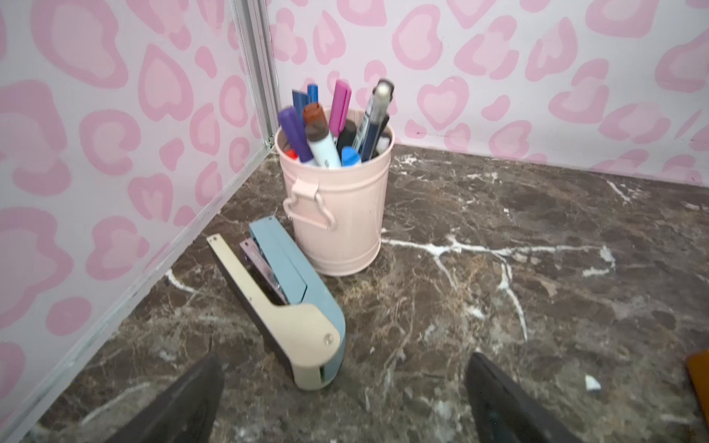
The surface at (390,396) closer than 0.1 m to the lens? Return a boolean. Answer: False
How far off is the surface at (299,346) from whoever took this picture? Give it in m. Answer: 0.164 m
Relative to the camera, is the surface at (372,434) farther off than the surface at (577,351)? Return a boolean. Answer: False
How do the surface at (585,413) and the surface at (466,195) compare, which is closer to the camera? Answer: The surface at (585,413)
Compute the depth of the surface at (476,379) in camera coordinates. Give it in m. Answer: 0.090 m
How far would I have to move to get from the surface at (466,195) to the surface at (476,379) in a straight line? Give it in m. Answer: 0.280 m
